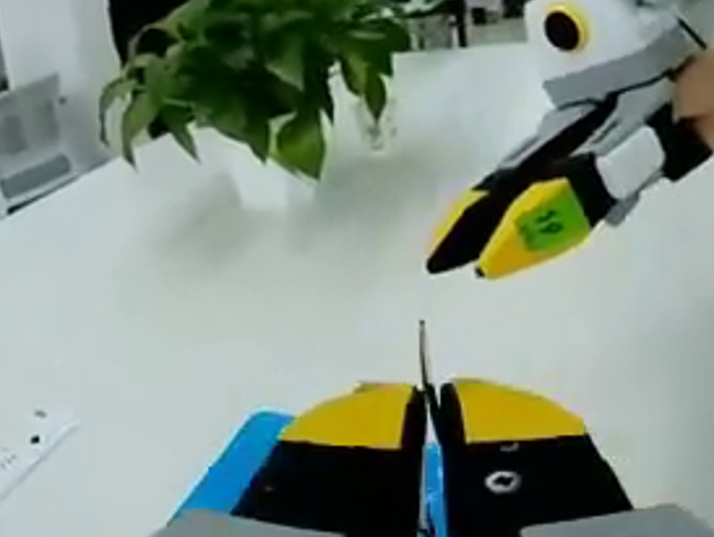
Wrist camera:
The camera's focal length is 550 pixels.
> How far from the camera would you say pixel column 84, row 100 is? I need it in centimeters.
I'd estimate 277.1 cm.
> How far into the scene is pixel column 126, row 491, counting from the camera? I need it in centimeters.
I'd say 33.6 cm.
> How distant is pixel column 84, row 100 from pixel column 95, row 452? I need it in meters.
2.948 m
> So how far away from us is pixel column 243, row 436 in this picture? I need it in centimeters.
I'd estimate 30.6 cm.
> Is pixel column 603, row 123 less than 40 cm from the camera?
yes
